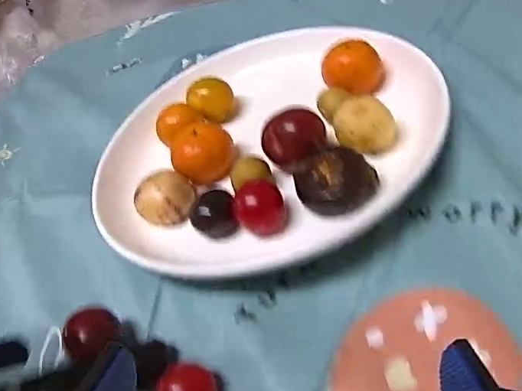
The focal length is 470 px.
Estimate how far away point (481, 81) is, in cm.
30.8
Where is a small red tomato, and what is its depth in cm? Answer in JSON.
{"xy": [259, 206], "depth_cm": 26.5}
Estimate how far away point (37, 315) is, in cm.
29.9
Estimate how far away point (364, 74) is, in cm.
32.8
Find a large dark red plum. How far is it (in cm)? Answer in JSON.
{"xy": [89, 330], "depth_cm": 23.6}
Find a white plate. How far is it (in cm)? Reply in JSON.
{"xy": [412, 83], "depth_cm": 31.7}
